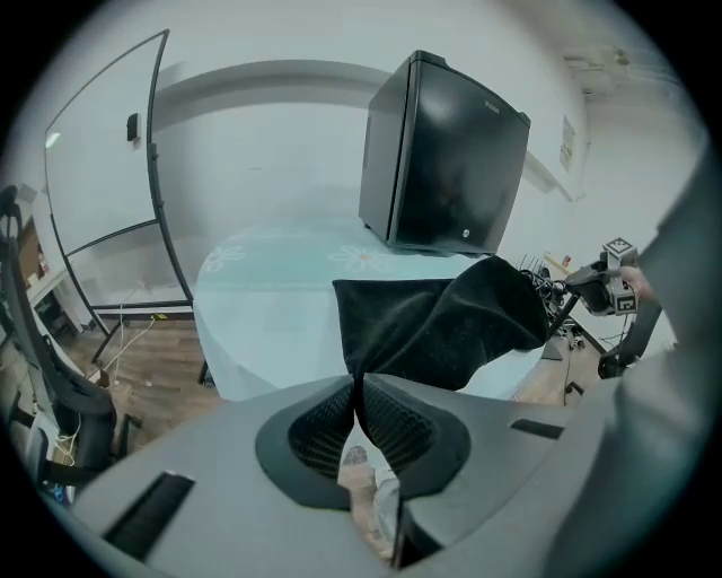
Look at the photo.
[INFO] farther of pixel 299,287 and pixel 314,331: pixel 299,287
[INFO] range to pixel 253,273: 296 mm
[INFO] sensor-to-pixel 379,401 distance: 81 mm
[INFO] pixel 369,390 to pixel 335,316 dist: 141 mm
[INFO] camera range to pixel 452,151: 288 mm
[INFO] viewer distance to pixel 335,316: 224 mm
